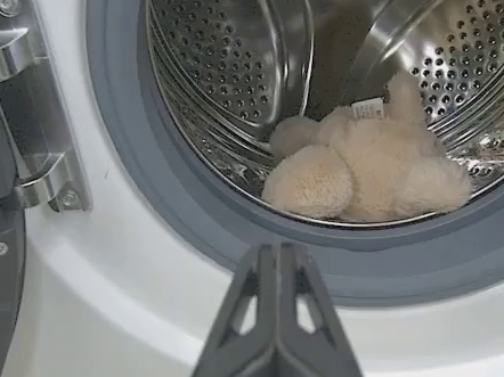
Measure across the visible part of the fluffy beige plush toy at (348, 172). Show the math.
True span ≈ 16.2 cm
Edges: (272, 205), (436, 136)
Apparent span = sqrt((436 - 272)^2 + (205 - 136)^2) = 178 px
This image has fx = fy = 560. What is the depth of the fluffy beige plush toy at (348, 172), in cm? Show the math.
Distance = focal length * true span / apparent span = 560 * 16.2 / 178 = 51.0 cm
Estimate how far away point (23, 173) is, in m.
0.34
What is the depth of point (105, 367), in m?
0.43
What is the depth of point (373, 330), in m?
0.42
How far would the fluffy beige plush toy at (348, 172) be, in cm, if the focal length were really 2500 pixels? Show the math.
Distance = focal length * true span / apparent span = 2500 * 16.2 / 178 = 227.5 cm
